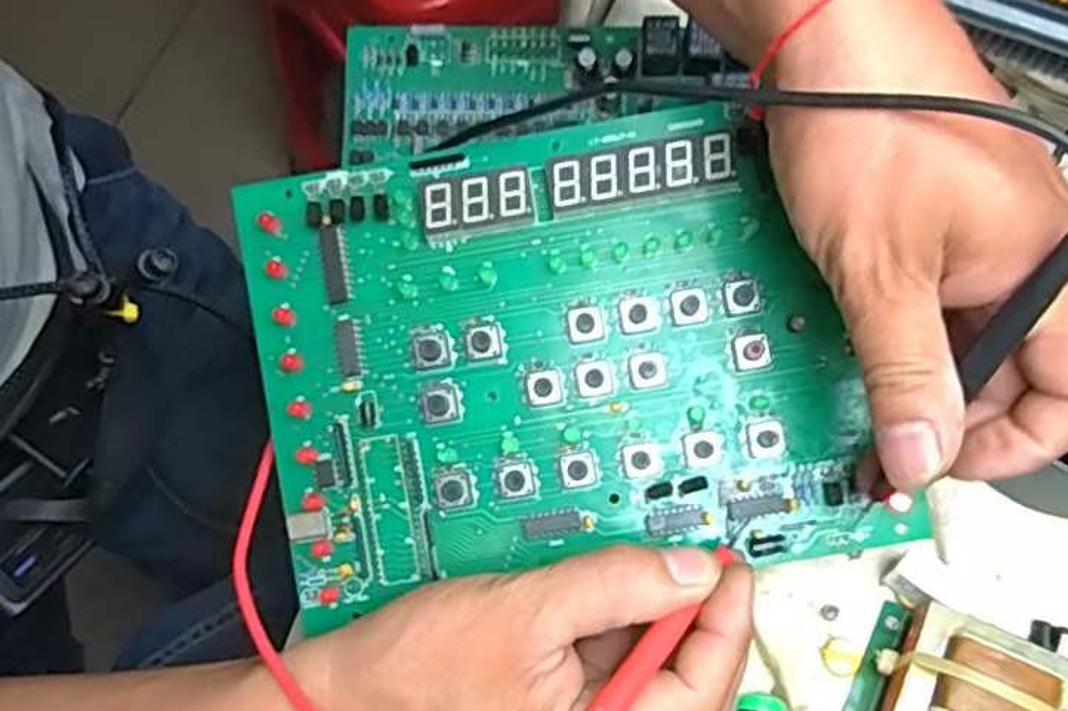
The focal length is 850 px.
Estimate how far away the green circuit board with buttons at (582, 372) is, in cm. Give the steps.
Edge pixels: (265, 407), (839, 314)
Actual span ≈ 19.9 cm
Apparent span = √((839 - 265)² + (407 - 314)²) = 581 px
Distance = focal length × actual span / apparent span = 850 × 19.9 / 581 = 29.1 cm
